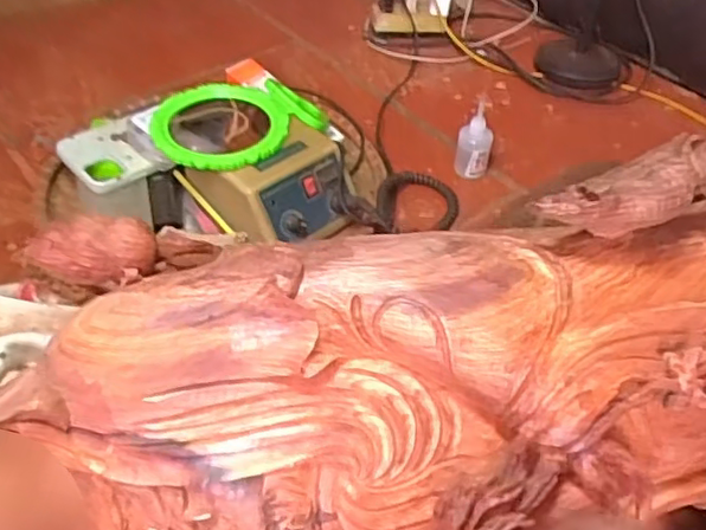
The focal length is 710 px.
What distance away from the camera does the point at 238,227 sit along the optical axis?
26.11 inches

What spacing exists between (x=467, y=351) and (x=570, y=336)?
0.134 ft

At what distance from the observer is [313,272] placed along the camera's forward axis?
0.776ft

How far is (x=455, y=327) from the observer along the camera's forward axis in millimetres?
233

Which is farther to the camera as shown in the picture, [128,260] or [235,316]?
[128,260]

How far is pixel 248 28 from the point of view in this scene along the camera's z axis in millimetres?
975

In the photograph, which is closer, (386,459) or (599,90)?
(386,459)

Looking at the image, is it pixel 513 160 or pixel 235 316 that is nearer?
pixel 235 316

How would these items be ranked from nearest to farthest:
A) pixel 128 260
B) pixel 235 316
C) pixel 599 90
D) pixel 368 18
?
pixel 235 316 → pixel 128 260 → pixel 599 90 → pixel 368 18

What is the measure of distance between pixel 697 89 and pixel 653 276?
0.72 meters

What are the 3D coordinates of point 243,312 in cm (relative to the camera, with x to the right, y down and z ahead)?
(-3.5, 1.5, 22.9)

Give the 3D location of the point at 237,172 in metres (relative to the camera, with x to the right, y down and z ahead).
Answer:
(-0.104, -0.084, 0.639)

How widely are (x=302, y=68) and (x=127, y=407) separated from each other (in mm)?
732

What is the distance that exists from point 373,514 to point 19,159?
25.74 inches

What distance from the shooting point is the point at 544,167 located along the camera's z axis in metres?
0.78

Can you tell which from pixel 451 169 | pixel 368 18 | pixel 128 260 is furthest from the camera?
pixel 368 18

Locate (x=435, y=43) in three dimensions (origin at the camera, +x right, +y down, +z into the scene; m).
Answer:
(0.110, -0.298, 0.953)

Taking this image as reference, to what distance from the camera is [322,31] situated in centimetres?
94.9

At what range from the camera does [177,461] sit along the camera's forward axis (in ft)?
0.75

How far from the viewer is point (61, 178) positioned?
0.70 meters

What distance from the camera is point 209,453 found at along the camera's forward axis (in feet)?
0.75

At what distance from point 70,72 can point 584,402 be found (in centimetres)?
79.1

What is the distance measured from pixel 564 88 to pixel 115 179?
55.6 cm
